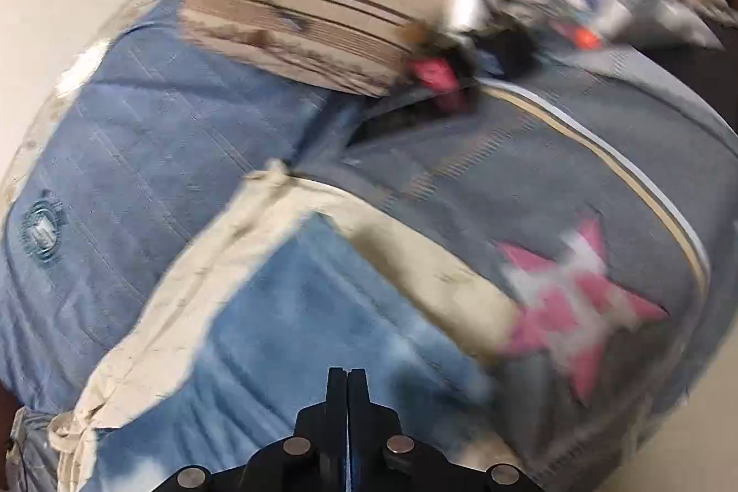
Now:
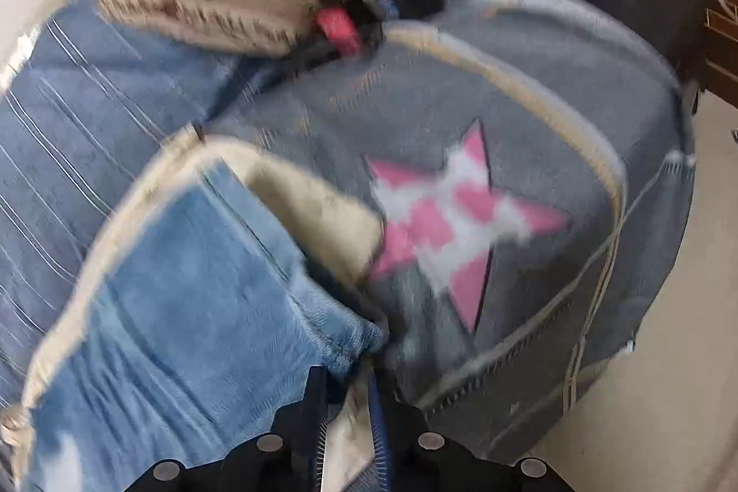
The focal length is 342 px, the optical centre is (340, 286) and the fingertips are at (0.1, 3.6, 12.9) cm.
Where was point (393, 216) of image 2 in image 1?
[526, 303]
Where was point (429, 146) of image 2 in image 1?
[551, 230]
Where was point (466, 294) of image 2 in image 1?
[585, 376]
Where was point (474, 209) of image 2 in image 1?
[593, 298]
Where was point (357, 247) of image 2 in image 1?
[491, 327]
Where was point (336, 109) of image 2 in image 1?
[455, 177]
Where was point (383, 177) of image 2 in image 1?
[517, 263]
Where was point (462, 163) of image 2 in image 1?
[583, 252]
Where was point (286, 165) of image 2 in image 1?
[411, 235]
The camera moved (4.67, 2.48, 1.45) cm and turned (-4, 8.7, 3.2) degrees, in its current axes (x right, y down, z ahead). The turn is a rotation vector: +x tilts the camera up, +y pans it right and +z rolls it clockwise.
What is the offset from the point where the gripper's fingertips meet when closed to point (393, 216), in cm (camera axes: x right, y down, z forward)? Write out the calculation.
In image 1: (526, 303)
Lens distortion: too large to triangulate
Depth by eye ≈ 15.9 cm
Right of the camera = (x − centre x) × depth ÷ focal length = (393 − 340) × 15.9 ÷ 342 = 2.5 cm
Down from the camera = (y − centre y) × depth ÷ focal length = (216 − 286) × 15.9 ÷ 342 = -3.3 cm
Offset = (right, down, depth) − fingertips = (2.5, -3.3, 15.9) − (0.1, 3.6, 12.9) = (2.4, -6.9, 3.0) cm
Between the fingers? no
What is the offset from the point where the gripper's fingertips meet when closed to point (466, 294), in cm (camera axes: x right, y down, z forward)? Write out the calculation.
In image 1: (585, 376)
Lens distortion: too large to triangulate
Depth by eye ≈ 13.6 cm
Right of the camera ≈ 5.2 cm
Down from the camera ≈ 0.3 cm
Offset = (right, down, depth) − fingertips = (5.2, 0.3, 13.6) − (0.1, 3.6, 12.9) = (5.1, -3.3, 0.7) cm
Between the fingers? no
